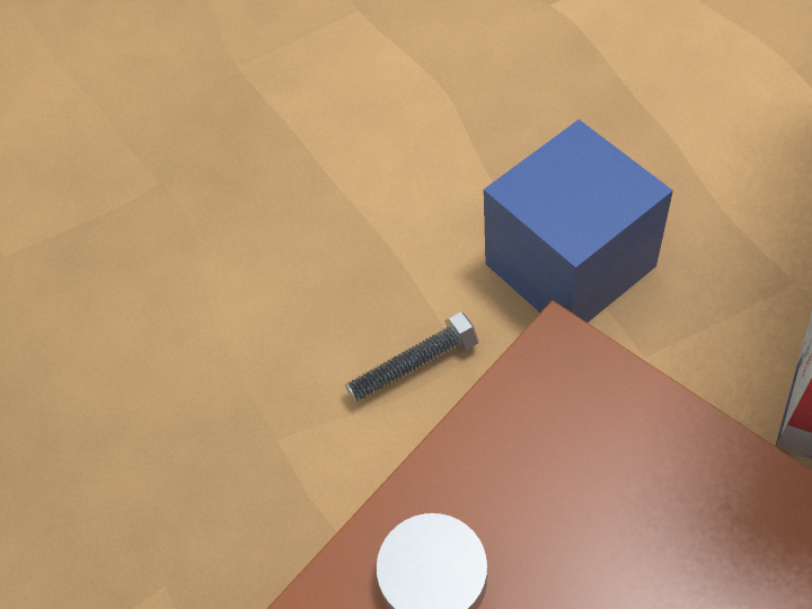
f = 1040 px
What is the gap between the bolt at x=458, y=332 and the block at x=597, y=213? Approximately 1.8 centimetres.
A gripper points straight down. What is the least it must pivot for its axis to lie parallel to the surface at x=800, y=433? Approximately 0 deg.
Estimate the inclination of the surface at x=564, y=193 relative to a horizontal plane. Approximately 0 deg.
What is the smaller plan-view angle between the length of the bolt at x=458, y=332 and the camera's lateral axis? Approximately 30 deg.
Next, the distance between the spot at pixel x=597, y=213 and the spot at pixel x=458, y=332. Approximately 4.6 centimetres.
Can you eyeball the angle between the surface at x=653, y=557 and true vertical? Approximately 90 deg.
